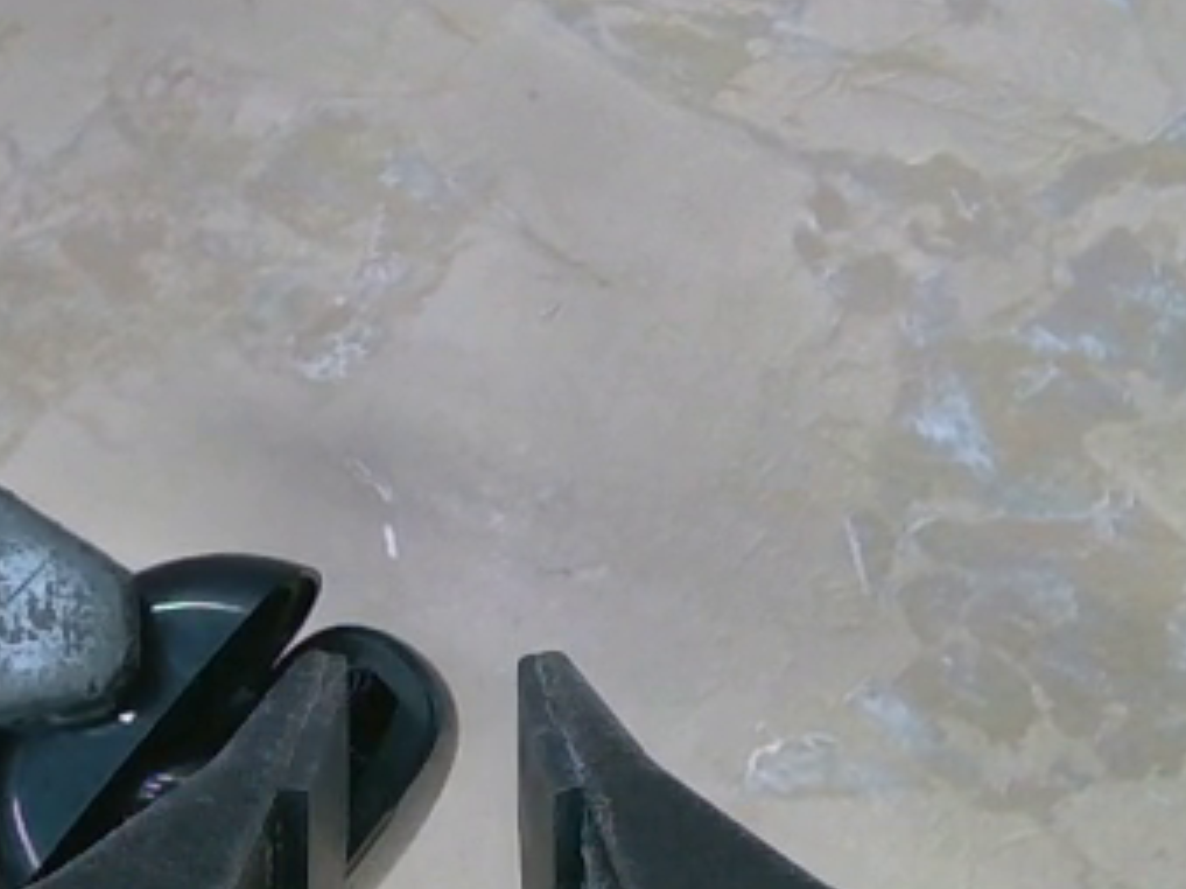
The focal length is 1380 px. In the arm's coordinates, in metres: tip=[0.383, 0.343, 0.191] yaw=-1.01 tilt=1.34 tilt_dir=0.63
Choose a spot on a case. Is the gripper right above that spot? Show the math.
Case: at (404, 733)
Spot straight below the gripper: (432, 682)
Offset right in the image ≈ -0.003 m
Offset up in the image ≈ -0.006 m
Image right, in the arm's axes = (cos(yaw), sin(yaw)) = (cos(-1.01), sin(-1.01)) = (0.532, -0.847)
Image up, in the arm's axes = (-sin(yaw), cos(yaw)) = (0.847, 0.532)
Move = offset right × image right + offset up × image up = -0.003 × (0.532, -0.847) + (-0.006) × (0.847, 0.532) = (-0.007, -0.001) m
New position = tip + move = (0.383, 0.343) + (-0.007, -0.001) = (0.376, 0.342) m
Length of the move = √((-0.007)² + (-0.001)²) = 0.007 m
Lined up (within 0.02 m)? 0.007 < 0.02, so yes
